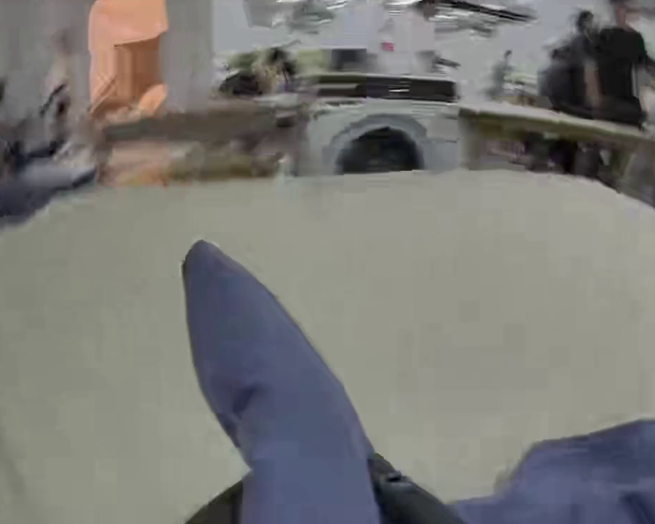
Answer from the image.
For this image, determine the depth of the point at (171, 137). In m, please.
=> About 1.44 m
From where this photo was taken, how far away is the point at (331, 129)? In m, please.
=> About 1.41 m
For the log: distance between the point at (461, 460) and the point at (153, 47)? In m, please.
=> About 6.58 m
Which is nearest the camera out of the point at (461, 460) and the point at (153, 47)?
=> The point at (461, 460)
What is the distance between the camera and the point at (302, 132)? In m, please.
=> About 1.44 m
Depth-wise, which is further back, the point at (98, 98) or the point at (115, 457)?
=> The point at (98, 98)
